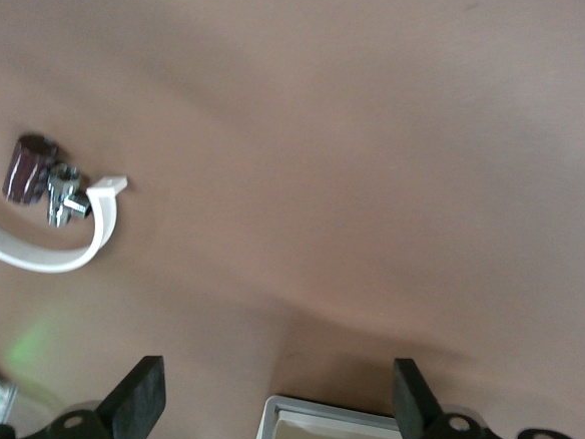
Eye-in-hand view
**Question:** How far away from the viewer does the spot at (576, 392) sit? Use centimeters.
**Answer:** About 44.4 cm from the camera.

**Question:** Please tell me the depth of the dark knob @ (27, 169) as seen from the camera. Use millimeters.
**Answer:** About 333 mm from the camera.

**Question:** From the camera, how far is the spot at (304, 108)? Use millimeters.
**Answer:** Depth: 308 mm.

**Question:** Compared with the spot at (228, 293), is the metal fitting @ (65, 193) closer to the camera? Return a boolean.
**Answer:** True

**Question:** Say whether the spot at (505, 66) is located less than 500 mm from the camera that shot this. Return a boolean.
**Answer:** True

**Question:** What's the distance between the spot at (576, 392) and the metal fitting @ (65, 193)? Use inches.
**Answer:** Straight line: 23.5 in.

